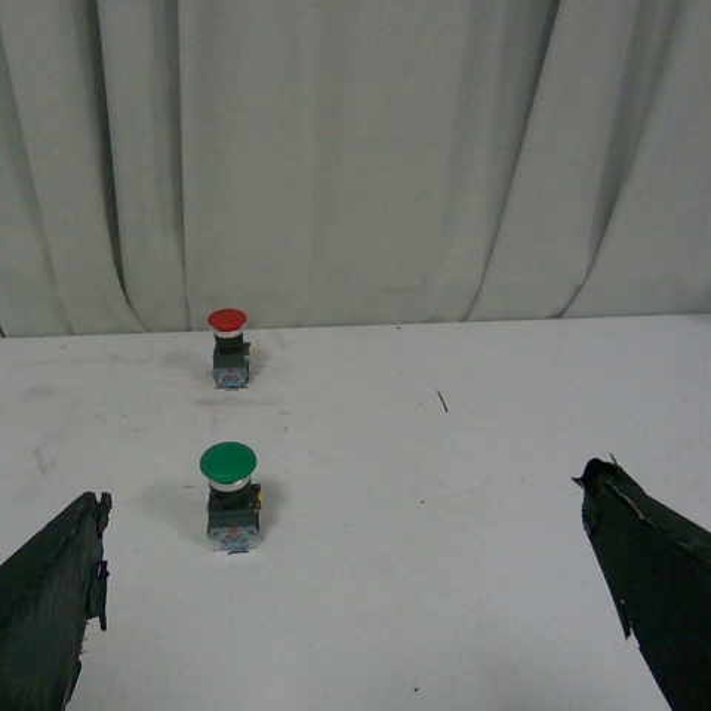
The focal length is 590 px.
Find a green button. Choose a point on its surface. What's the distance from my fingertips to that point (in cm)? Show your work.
Where the fingertips would meet: pixel (320, 494), depth ~ 10.0 cm
Green button: pixel (228, 462), depth ~ 39.8 cm
Ahead = object depth - fingertip depth = 39.8 - 10.0 = 29.8 cm
Right of the fingertips ~ -3.8 cm
Down from the fingertips ~ 4.5 cm
Distance = sqrt(ahead**2 + right**2 + down**2) = sqrt(29.8**2 + (-3.8)**2 + 4.5**2) = 30.4 cm
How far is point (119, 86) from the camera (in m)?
0.529
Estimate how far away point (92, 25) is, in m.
0.513
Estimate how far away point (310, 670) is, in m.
0.346
